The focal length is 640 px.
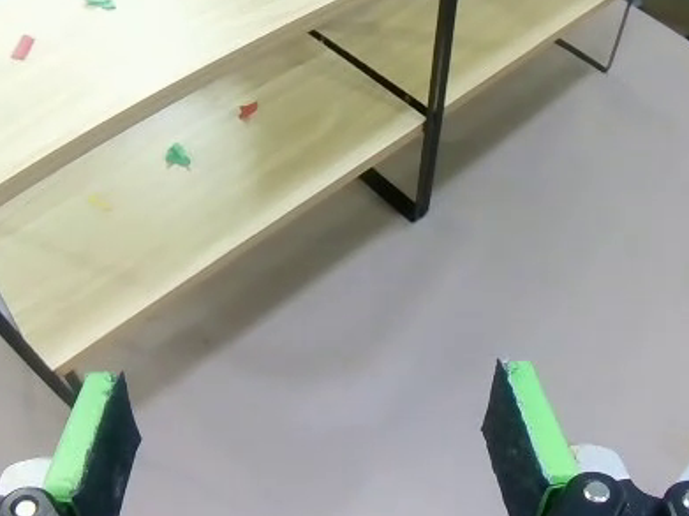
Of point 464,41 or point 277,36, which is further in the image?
point 464,41

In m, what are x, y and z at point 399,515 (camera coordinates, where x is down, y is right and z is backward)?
(0.230, 0.050, -0.540)

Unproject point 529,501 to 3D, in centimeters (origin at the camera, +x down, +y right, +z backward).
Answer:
(4.5, 3.5, -11.0)

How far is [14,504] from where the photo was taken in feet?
0.296

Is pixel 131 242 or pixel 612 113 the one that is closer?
pixel 131 242

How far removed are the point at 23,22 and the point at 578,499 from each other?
443 millimetres

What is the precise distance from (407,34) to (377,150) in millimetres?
173

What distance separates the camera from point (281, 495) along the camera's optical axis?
548 millimetres

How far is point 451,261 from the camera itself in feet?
2.245

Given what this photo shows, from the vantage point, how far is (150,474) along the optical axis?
55.5cm

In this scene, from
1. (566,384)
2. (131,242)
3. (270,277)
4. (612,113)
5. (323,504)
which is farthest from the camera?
(612,113)

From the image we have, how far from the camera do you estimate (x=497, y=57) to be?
63.0 centimetres

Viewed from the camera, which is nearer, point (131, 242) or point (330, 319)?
point (131, 242)

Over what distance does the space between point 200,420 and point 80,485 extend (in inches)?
19.97

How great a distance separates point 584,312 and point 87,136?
0.526 meters

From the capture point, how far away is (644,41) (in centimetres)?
90.3

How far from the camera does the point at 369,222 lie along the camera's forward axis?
0.713 m

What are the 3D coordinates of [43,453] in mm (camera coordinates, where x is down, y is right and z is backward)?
(196, -292, -559)

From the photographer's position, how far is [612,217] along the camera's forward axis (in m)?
0.717

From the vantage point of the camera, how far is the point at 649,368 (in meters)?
0.612

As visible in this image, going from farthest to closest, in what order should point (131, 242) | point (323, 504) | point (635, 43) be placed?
point (635, 43) → point (323, 504) → point (131, 242)

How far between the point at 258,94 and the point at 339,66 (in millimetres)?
90

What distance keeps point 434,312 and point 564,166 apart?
271 mm
